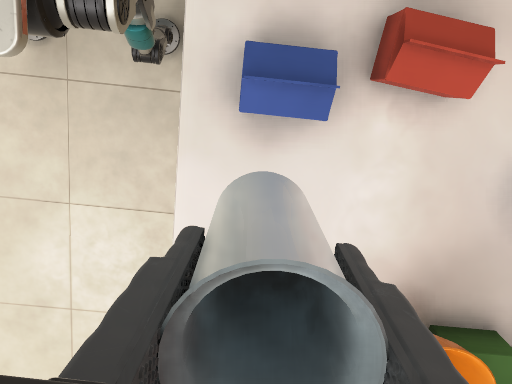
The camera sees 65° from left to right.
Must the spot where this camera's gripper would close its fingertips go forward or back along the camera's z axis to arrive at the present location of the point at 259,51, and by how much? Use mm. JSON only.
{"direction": "forward", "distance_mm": 129}

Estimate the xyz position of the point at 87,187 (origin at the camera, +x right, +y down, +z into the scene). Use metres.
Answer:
(-0.557, -0.015, 1.325)

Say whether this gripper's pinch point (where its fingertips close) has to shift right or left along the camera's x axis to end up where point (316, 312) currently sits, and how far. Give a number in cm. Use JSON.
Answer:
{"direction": "right", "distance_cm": 2.0}

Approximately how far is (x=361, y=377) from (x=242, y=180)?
125 mm

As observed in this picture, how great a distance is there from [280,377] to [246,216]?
2.42 inches

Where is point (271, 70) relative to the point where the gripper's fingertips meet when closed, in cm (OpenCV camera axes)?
(0.7, -13.3, 12.4)

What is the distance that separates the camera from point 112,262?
1.40 m

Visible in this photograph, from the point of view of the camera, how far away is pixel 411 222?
0.43m

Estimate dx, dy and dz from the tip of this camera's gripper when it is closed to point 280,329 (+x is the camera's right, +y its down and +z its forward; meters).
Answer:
(0.005, 0.028, -0.028)

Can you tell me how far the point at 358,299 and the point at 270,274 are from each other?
0.397 ft

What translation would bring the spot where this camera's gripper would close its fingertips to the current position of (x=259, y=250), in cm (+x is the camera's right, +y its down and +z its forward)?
(-0.5, -1.5, -8.2)

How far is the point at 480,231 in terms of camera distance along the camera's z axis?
1.423ft

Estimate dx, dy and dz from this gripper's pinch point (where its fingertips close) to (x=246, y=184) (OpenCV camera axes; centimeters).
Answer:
(-1.1, -3.7, 0.5)

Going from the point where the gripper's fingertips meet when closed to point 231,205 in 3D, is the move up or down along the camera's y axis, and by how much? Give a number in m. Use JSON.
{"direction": "up", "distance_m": 0.027}

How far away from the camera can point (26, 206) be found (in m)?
1.34

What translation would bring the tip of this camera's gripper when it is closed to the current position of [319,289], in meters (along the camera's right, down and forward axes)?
(0.023, 0.011, -0.023)

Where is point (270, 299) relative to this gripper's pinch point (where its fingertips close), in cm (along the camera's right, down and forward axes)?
(0.1, 2.1, -0.2)

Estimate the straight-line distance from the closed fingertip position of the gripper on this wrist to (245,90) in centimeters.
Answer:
17.6

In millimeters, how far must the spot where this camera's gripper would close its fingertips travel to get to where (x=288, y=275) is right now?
23

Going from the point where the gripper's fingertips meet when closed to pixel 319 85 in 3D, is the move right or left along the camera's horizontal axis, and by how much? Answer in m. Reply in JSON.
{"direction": "right", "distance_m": 0.044}
